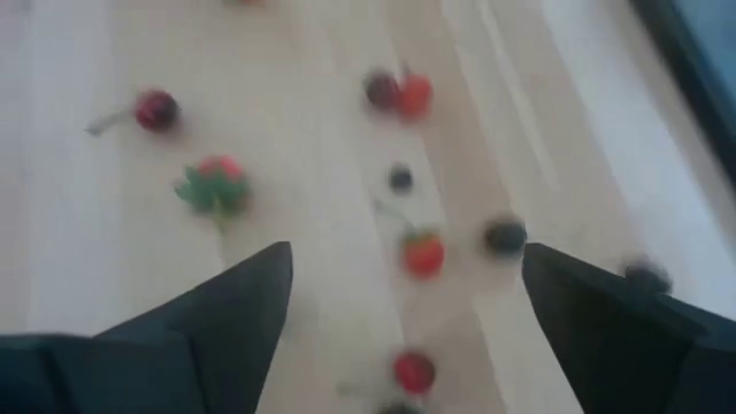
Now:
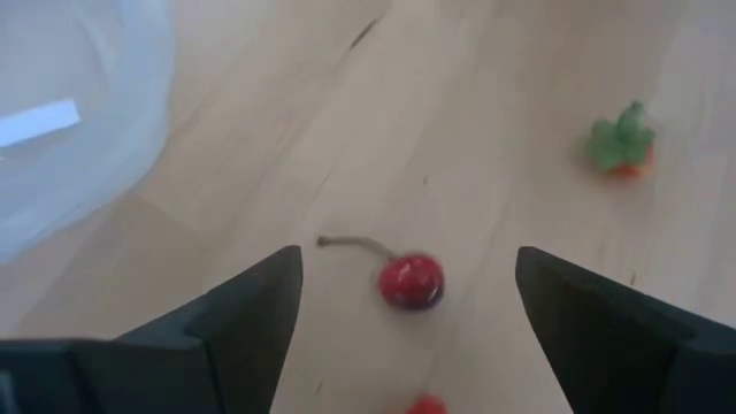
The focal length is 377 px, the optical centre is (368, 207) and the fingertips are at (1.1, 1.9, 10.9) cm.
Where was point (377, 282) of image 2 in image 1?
[132, 114]
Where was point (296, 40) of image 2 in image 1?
out of view
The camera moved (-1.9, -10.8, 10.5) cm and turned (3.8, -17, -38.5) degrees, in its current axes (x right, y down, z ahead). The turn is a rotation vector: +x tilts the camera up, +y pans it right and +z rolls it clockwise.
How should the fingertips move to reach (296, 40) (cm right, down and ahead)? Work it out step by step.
In image 1: out of view, so can't triangulate
Estimated depth: about 18.0 cm
Right of the camera = (x - centre x) * depth / focal length = (296 - 368) * 18.0 / 377 = -3.4 cm
Down from the camera = (y - centre y) * depth / focal length = (40 - 207) * 18.0 / 377 = -8.0 cm
Offset = (right, down, depth) - fingertips = (-3.4, -8.0, 18.0) - (1.1, 1.9, 10.9) = (-4.5, -9.9, 7.1) cm
Between the fingers? no
